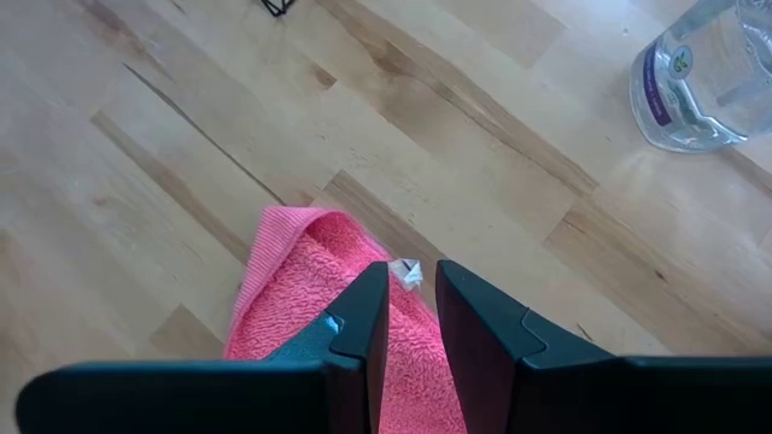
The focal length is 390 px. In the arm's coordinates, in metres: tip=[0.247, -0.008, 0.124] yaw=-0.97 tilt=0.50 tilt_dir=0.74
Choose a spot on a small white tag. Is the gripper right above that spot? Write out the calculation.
Small white tag: at (408, 271)
Going straight down, the gripper lands at: (417, 275)
Offset right in the picture: about -0.006 m
Offset up in the picture: about 0.002 m
Picture right, in the arm's axes = (cos(yaw), sin(yaw)) = (cos(-0.97), sin(-0.97)) = (0.565, -0.825)
Picture up, in the arm's axes = (-sin(yaw), cos(yaw)) = (0.825, 0.565)
Move = offset right * picture right + offset up * picture up = -0.006 * (0.565, -0.825) + 0.002 * (0.825, 0.565) = (-0.002, 0.006) m
New position = tip + move = (0.247, -0.008) + (-0.002, 0.006) = (0.245, -0.002) m
Distance to move = sqrt((-0.002)^2 + 0.006^2) = 0.006 m
Lined up (within 0.02 m)? 0.006 < 0.02, so yes
